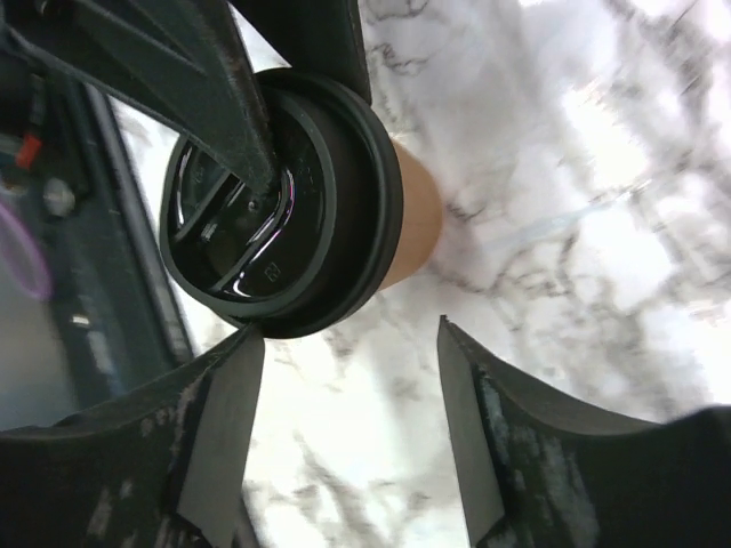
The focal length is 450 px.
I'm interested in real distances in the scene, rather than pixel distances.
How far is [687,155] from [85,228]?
393mm

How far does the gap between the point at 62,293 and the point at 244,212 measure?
32.0 cm

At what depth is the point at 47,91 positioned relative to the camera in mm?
351

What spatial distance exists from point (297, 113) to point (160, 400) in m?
0.083

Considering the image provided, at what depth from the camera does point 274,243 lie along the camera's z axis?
0.438ft

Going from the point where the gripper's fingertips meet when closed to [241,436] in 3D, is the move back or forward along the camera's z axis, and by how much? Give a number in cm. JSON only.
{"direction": "back", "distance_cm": 2.8}

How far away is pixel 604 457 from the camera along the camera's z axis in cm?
4.6

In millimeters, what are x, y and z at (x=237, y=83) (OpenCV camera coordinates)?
(-33, -49, 113)

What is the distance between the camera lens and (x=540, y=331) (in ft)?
0.659

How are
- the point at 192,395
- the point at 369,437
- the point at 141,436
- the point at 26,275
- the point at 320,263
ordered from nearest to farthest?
the point at 141,436 → the point at 192,395 → the point at 320,263 → the point at 369,437 → the point at 26,275

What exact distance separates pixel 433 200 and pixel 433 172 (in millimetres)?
23

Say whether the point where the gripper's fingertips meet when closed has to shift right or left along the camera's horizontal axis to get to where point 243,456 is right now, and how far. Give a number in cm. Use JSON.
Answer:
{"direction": "left", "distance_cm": 2.8}

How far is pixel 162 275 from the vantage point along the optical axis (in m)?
0.316

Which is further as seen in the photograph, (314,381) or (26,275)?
(26,275)

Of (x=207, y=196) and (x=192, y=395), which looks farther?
(x=207, y=196)

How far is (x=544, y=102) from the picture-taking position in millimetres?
192

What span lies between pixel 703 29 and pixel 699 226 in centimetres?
7.3

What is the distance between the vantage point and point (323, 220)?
0.125 metres

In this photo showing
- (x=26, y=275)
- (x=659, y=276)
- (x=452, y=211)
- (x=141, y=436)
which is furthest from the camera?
(x=26, y=275)

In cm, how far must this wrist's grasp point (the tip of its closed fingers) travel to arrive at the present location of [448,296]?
8.4

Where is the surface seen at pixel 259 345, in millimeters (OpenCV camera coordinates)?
(-34, 22, 142)

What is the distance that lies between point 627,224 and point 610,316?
39 mm

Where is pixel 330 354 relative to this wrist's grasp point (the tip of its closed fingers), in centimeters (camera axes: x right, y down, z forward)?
(-1.5, 2.5, 10.6)

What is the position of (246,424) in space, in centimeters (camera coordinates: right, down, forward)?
(-3.4, 4.1, 12.5)

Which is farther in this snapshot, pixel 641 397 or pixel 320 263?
pixel 641 397

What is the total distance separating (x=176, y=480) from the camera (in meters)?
0.081

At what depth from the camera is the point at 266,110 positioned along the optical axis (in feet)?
0.425
